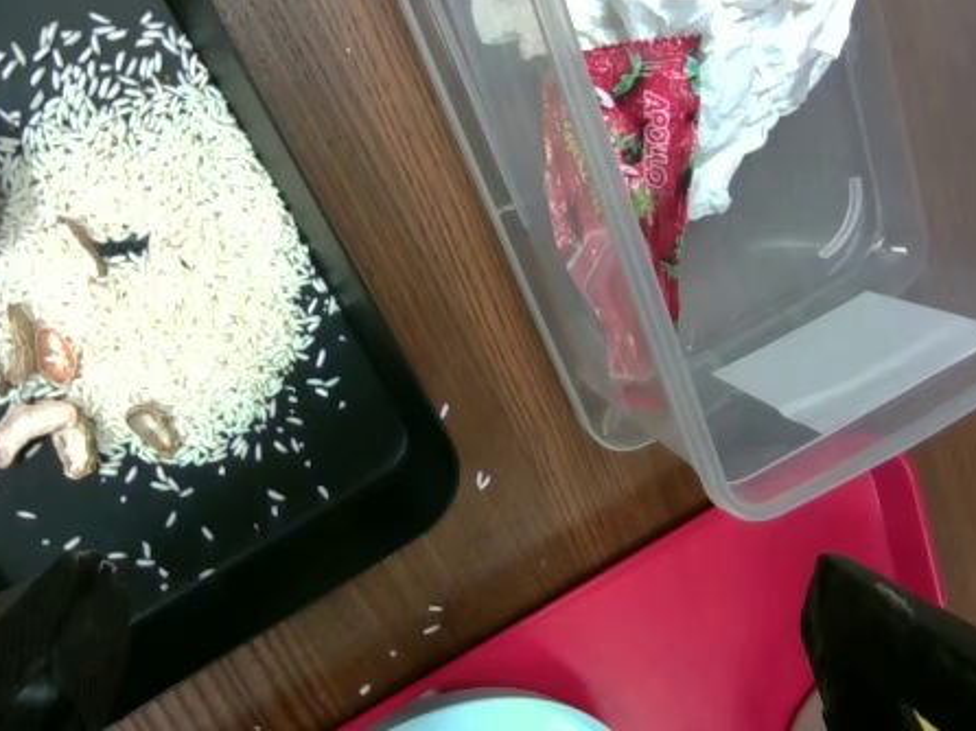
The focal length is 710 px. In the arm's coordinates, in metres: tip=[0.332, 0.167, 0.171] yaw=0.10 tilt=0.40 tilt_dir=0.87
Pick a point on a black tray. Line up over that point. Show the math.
Black tray: at (285, 554)
Going straight down, the gripper lands at: (322, 343)
Offset right in the image ≈ -0.016 m
Offset up in the image ≈ -0.083 m
Image right, in the arm's axes = (cos(yaw), sin(yaw)) = (cos(0.10), sin(0.10)) = (0.995, 0.100)
Image up, in the arm's axes = (-sin(yaw), cos(yaw)) = (-0.100, 0.995)
Move = offset right * image right + offset up * image up = -0.016 * (0.995, 0.100) + (-0.083) * (-0.100, 0.995) = (-0.008, -0.084) m
Target = tip + move = (0.332, 0.167) + (-0.008, -0.084) = (0.324, 0.083) m
Distance to move = sqrt((-0.008)^2 + (-0.084)^2) = 0.084 m
Lined up before moving (within 0.02 m)? 0.084 >= 0.02, so no
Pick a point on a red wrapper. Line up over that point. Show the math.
Red wrapper: at (642, 71)
Going straight down, the gripper lands at: (322, 343)
Offset right in the image ≈ 0.110 m
Offset up in the image ≈ 0.099 m
Image right, in the arm's axes = (cos(yaw), sin(yaw)) = (cos(0.10), sin(0.10)) = (0.995, 0.100)
Image up, in the arm's axes = (-sin(yaw), cos(yaw)) = (-0.100, 0.995)
Move = offset right * image right + offset up * image up = 0.110 * (0.995, 0.100) + 0.099 * (-0.100, 0.995) = (0.100, 0.110) m
Target = tip + move = (0.332, 0.167) + (0.100, 0.110) = (0.432, 0.277) m
Distance to move = sqrt(0.100^2 + 0.110^2) = 0.149 m
Lined up before moving (within 0.02 m)? 0.149 >= 0.02, so no
